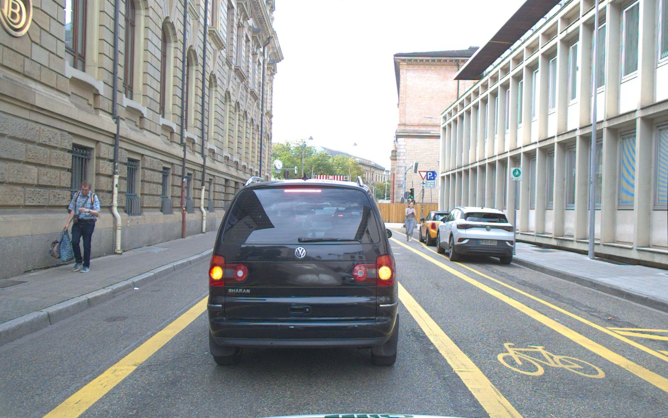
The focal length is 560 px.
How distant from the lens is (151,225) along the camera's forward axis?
1800 centimetres

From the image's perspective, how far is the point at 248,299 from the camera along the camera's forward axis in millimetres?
4723

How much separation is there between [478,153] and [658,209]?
1813 cm

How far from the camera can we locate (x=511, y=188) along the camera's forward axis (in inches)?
1075

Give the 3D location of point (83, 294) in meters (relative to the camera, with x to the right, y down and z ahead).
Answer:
(-4.03, 1.33, 8.84)

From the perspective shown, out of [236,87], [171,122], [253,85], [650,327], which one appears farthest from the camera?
[253,85]

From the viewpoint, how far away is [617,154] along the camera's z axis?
690 inches

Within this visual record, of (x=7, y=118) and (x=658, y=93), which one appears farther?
(x=658, y=93)

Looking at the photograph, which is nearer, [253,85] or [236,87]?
[236,87]

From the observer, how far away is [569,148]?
21206 mm

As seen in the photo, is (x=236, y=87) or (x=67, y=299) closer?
(x=67, y=299)

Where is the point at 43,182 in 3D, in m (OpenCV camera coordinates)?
(-5.85, -0.44, 11.10)

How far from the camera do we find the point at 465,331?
7171 millimetres

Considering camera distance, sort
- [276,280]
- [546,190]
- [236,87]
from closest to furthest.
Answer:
1. [276,280]
2. [546,190]
3. [236,87]

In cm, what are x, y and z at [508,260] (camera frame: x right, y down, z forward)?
(509, 156, 1694)

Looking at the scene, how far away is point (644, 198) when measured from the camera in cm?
1559

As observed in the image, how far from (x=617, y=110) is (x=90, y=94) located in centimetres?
1522

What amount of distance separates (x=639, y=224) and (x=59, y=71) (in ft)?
49.4

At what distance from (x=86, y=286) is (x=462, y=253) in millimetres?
10949

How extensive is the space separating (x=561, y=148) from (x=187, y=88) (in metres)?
14.8

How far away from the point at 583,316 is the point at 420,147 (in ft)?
186

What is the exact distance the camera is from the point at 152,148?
18.0 meters

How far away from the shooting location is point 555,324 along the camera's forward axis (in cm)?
777
